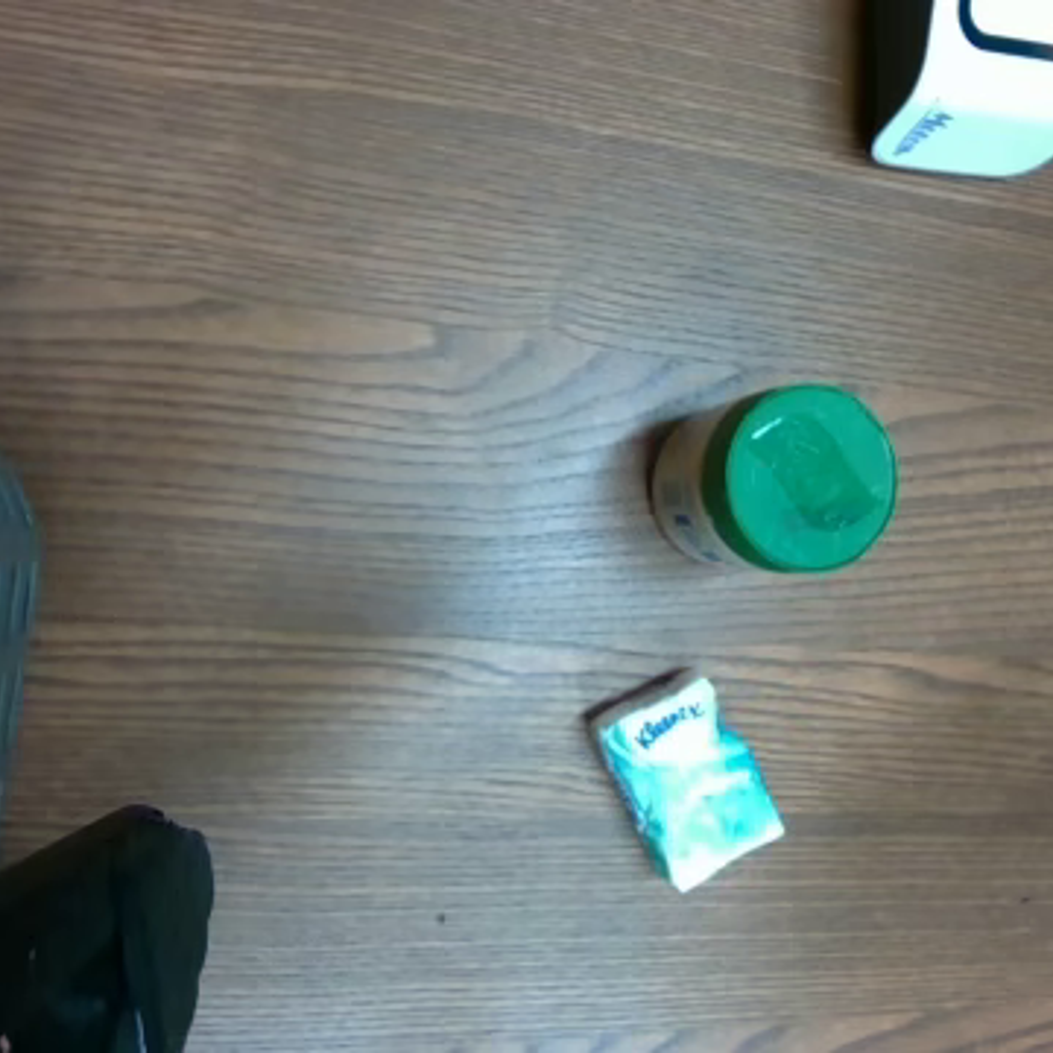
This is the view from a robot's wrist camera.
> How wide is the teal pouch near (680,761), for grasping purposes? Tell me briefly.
I'd say 0.05 metres.
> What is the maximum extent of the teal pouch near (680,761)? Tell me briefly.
I'd say 0.07 metres.
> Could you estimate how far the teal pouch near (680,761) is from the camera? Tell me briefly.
I'd estimate 0.37 metres.
